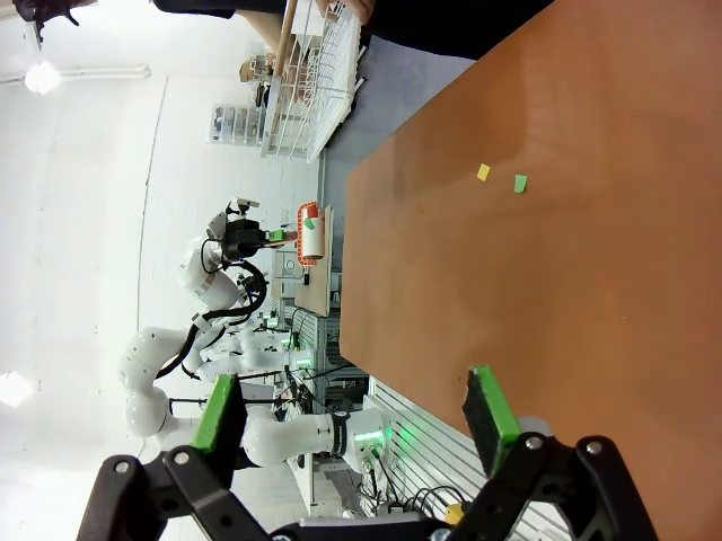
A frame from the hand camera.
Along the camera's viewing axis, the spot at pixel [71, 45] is two hundred seventy-four centimetres out.
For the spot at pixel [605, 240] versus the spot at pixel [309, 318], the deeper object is the spot at pixel [309, 318].
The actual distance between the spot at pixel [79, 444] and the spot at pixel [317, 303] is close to two hundred eighty-three centimetres.
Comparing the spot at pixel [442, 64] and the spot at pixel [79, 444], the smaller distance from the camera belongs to the spot at pixel [442, 64].
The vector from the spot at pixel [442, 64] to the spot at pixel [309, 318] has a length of one hundred seventy-seven centimetres.
